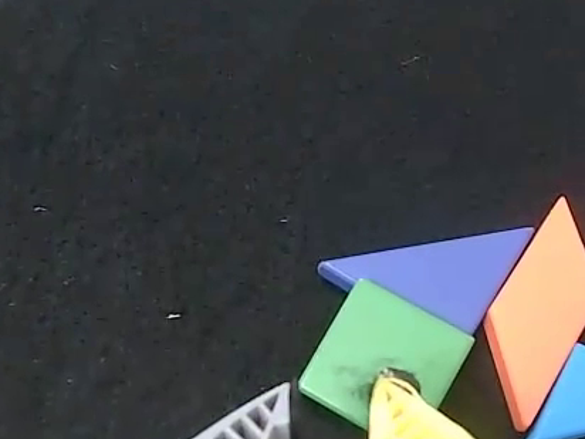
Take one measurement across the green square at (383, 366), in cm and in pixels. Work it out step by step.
True span ~ 3.4 cm
Edges: (352, 422), (417, 307)
Span in the image = sqrt((417 - 352)**2 + (422 - 307)**2) = 132 px
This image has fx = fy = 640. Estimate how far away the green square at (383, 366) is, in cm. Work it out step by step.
Distance = focal length * true span / span in the image = 640 * 3.4 / 132 = 16.5 cm
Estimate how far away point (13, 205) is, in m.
0.19
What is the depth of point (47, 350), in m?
0.17
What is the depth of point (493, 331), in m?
0.17
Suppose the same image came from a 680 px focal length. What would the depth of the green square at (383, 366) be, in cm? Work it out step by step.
Distance = focal length * true span / span in the image = 680 * 3.4 / 132 = 17.5 cm
